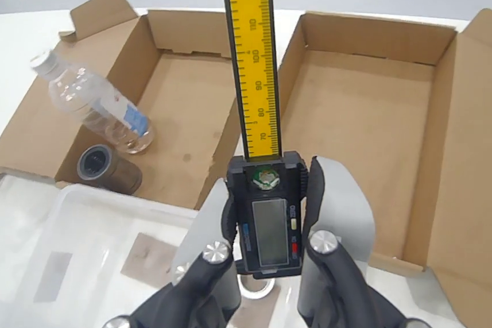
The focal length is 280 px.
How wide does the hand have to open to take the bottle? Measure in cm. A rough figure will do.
6 centimetres
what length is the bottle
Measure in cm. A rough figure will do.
17 centimetres
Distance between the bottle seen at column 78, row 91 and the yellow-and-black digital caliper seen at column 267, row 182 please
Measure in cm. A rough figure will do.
31 centimetres
